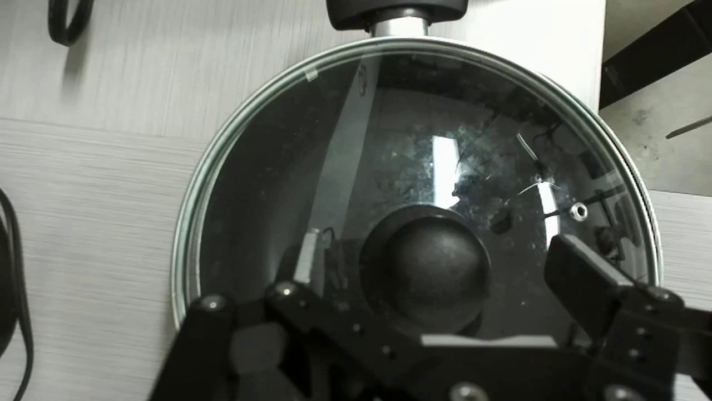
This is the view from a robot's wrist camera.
Q1. What distance is the lid at (278, 184) from the camera at (inches)?
A1. About 9.2 inches

Q2. Is pixel (512, 381) more in the foreground than pixel (440, 48)? Write 1 for yes and 0 for no.
A2. 1

Q3. Please tell me the depth of pixel (153, 329) as seen from the camera. Measure in inches.
A3. About 12.8 inches

Q4. Find the distance between pixel (441, 76) and the camera. Measure in inches.
A4. About 9.1 inches

